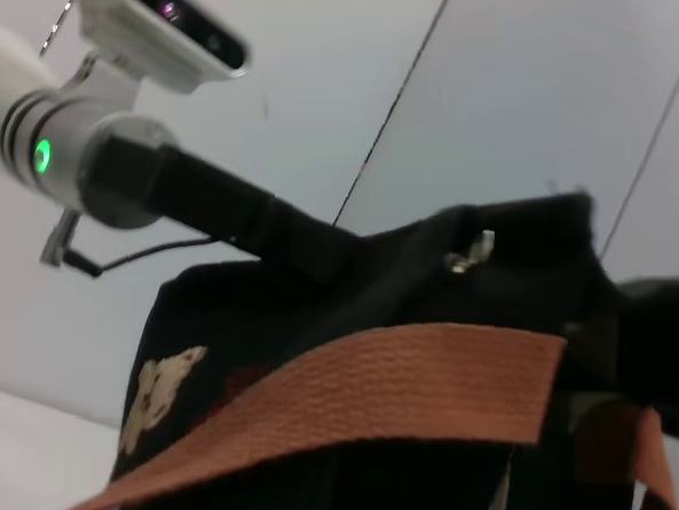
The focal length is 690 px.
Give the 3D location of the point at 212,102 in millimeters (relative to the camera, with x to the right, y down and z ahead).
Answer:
(-144, -173, 793)

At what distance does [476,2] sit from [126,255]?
509 millimetres

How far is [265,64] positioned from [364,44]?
13.2 cm

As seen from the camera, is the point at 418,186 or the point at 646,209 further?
the point at 418,186

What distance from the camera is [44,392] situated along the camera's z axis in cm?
78.7

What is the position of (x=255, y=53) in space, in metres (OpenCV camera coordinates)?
(-0.096, -0.232, 0.803)

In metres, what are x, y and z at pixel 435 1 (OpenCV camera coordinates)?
(0.123, -0.323, 0.887)

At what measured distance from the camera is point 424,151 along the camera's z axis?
810mm

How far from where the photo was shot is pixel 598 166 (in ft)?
2.09

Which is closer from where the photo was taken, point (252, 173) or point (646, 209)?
point (646, 209)

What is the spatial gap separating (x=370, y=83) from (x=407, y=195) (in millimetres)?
163

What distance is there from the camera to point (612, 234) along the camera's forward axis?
606mm

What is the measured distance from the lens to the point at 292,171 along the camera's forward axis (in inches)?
33.39

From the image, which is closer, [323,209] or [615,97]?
[615,97]

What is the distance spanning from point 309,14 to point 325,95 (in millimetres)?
94

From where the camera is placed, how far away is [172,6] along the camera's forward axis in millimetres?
324

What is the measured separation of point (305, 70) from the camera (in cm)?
83.0

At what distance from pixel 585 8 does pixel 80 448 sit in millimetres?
702

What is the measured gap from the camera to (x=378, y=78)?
2.857 ft

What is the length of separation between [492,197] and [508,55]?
0.17m

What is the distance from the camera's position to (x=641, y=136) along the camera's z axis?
24.25 inches
